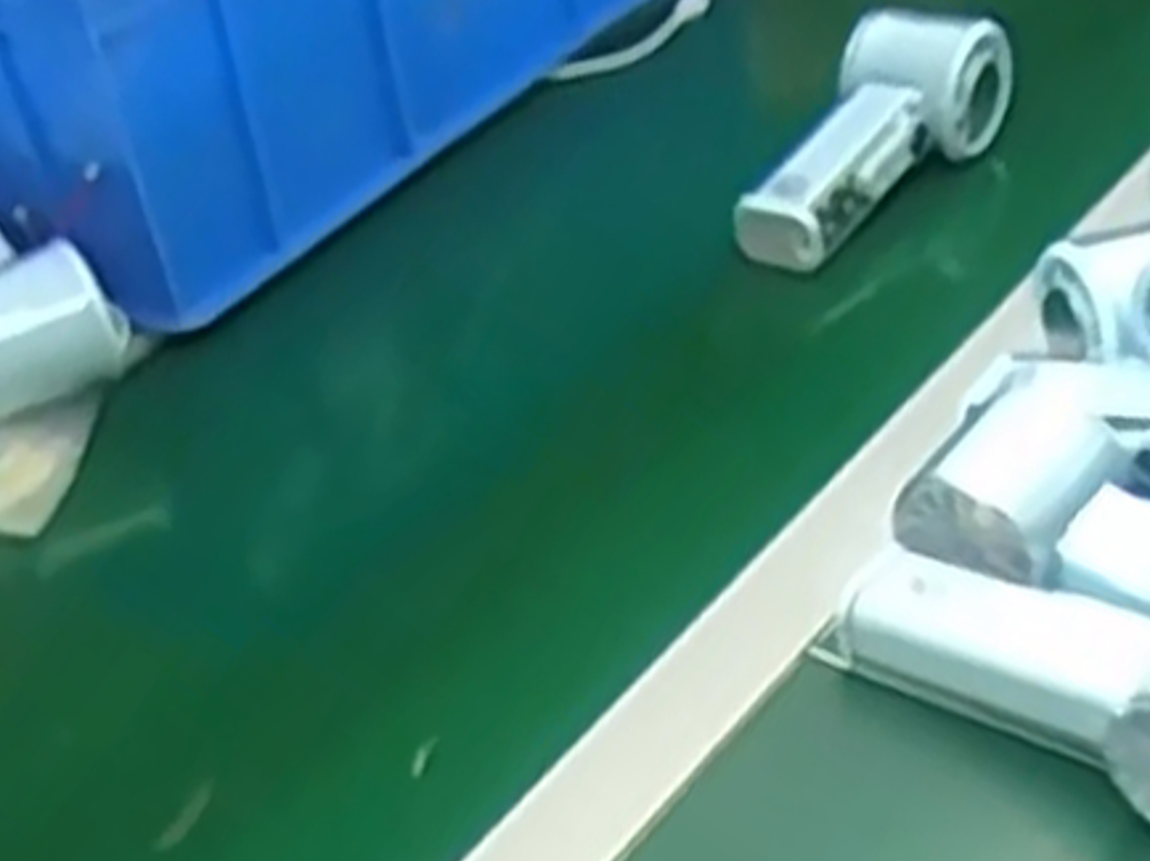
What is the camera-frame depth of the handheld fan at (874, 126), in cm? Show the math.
Edges: (968, 18), (797, 274)
Real size across the line of sight ≈ 13.1 cm
Size in pixels = √((968 - 797)² + (274 - 18)²) = 308 px
Focal length ≈ 1970 px
Distance from the camera = focal length × real size / size in pixels = 1970 × 13.1 / 308 = 83.8 cm
